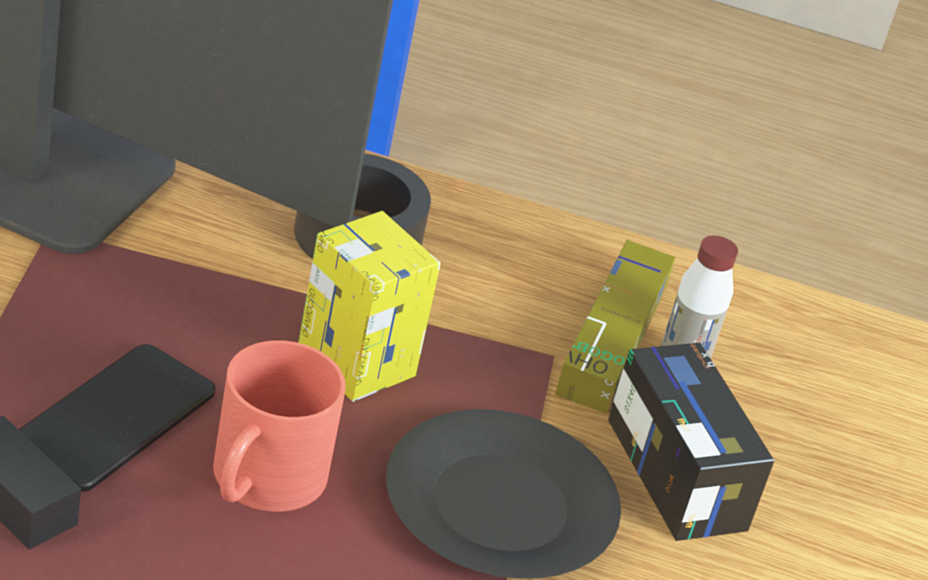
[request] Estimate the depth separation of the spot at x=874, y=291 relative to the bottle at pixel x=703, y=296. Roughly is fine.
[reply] 1.6 m
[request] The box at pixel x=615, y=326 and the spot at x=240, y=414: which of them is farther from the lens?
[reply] the box at pixel x=615, y=326
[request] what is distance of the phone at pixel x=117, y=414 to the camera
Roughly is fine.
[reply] 1.6 m
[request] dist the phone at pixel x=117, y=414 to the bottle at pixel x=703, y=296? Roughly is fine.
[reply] 0.5 m
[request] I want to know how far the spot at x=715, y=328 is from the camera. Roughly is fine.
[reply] 1.7 m
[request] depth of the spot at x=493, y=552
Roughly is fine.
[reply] 1.5 m
